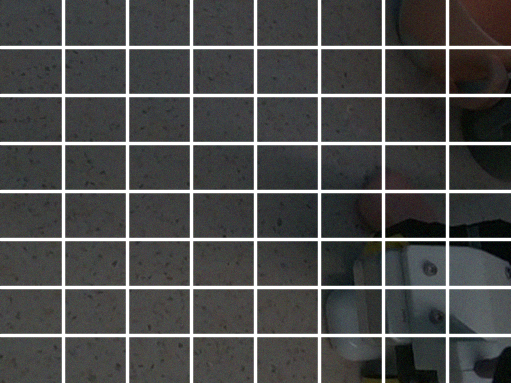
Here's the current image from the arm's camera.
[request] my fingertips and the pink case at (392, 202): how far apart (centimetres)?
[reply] 31.2 cm
